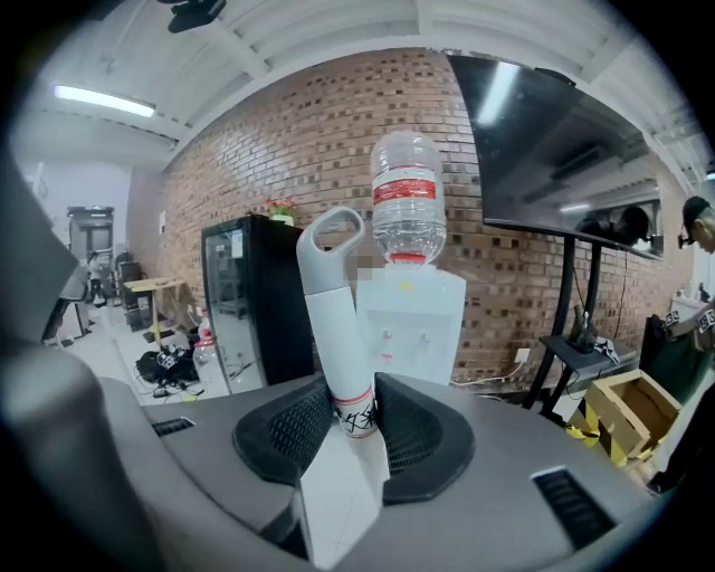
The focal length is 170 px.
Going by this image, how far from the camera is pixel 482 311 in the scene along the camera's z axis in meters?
0.779

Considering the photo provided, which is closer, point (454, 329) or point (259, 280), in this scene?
point (454, 329)

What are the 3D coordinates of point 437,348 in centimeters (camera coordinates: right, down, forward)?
(23.7, 18.7, 45.6)

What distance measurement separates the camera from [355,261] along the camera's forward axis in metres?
0.915

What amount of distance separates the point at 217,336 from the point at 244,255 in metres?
0.518

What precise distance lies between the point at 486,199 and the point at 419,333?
43.7cm

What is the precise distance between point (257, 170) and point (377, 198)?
1084 mm

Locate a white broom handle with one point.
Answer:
(330, 294)

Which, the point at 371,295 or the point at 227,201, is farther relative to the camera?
the point at 227,201

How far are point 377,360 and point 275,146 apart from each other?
144.8 centimetres

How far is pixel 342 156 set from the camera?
834 mm

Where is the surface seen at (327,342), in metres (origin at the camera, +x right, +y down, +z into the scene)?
(-0.016, 0.032, 0.089)

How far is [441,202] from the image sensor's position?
0.474 meters

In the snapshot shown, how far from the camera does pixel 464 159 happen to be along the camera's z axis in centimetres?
67.6

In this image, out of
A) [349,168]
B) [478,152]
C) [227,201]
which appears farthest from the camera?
[227,201]

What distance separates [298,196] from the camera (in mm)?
941

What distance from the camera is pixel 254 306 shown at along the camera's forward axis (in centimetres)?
60.1

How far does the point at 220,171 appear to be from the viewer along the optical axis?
1092mm
